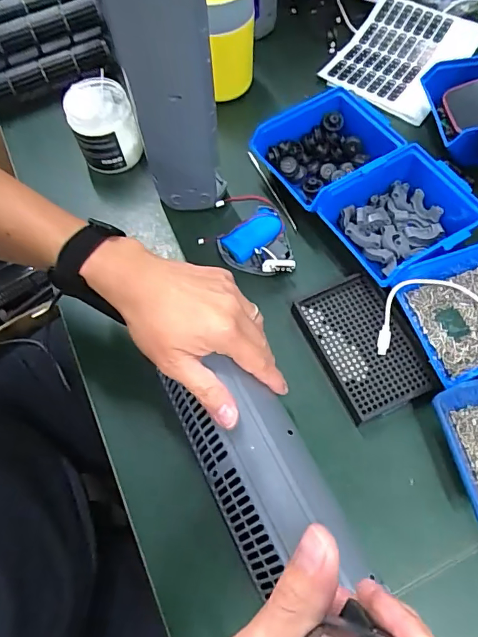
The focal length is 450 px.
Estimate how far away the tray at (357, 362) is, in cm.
44.8
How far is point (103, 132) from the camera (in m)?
0.52
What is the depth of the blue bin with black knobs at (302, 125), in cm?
52.1
